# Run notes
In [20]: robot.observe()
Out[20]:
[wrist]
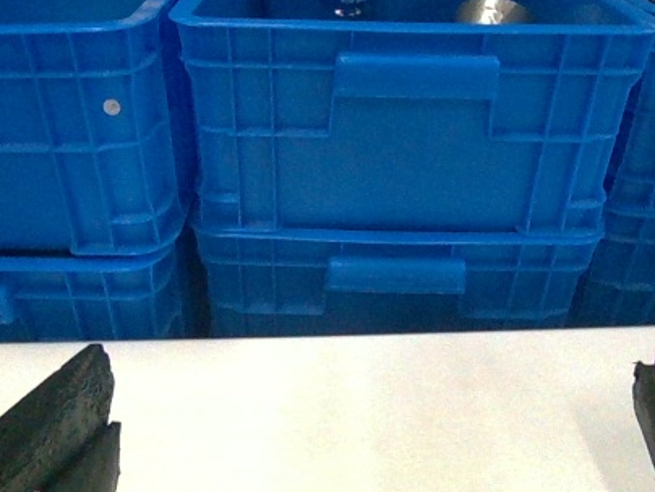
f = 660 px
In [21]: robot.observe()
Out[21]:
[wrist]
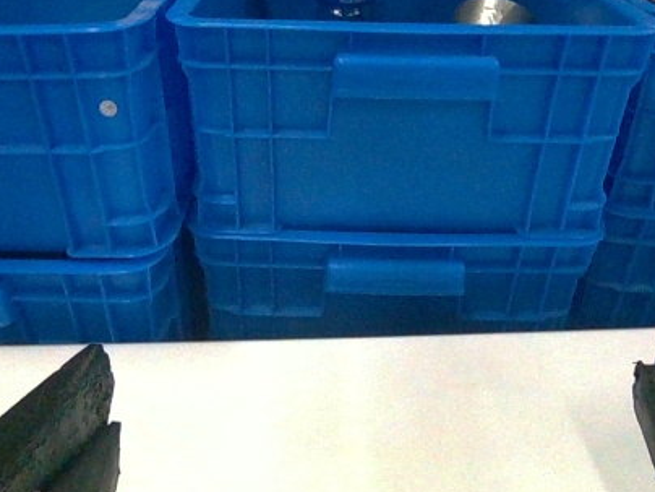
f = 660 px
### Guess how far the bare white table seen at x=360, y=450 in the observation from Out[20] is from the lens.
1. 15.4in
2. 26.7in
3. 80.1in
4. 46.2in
1

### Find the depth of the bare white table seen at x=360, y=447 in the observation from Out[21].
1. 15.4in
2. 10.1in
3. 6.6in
1

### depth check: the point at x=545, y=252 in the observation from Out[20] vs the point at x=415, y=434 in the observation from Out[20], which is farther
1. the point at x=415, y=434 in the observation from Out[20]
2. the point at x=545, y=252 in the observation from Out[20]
2

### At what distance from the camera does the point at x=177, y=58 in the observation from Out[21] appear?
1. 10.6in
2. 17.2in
2

